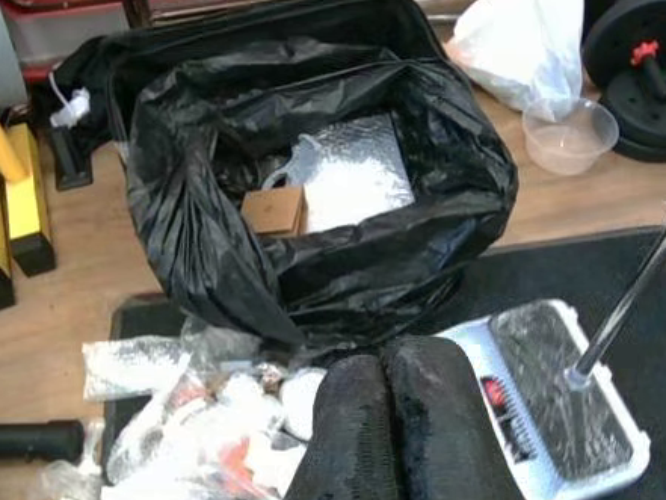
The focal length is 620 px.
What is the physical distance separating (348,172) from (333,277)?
17.7 cm

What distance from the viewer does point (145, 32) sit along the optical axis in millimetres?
856

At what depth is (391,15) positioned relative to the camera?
94.0 centimetres

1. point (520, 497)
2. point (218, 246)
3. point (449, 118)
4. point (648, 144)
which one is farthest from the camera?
point (648, 144)

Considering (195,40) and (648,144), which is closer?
(195,40)

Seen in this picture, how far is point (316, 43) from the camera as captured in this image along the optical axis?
0.900m

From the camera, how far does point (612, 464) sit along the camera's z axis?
714 mm

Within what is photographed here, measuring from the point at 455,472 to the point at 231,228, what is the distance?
69.1 centimetres

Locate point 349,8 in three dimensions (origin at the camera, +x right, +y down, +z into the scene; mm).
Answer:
(26, -358, 915)

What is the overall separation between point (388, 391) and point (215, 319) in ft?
2.235

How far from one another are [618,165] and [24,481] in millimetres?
1087

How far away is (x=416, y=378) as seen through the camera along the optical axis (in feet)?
0.266

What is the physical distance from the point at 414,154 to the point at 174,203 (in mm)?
368

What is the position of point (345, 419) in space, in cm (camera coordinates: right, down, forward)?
(0.2, 2.2, 7.9)

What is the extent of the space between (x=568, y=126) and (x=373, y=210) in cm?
52.7

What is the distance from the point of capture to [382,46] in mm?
956

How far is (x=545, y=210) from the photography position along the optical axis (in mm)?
1049

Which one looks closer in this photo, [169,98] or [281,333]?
[281,333]

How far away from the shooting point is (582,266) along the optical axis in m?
0.970

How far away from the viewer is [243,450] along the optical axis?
734 millimetres

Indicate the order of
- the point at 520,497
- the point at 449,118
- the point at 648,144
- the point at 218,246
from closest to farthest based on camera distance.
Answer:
the point at 520,497
the point at 218,246
the point at 449,118
the point at 648,144

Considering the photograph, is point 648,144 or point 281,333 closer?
point 281,333

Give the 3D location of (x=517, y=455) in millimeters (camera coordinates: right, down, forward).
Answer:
(234, 261, 753)
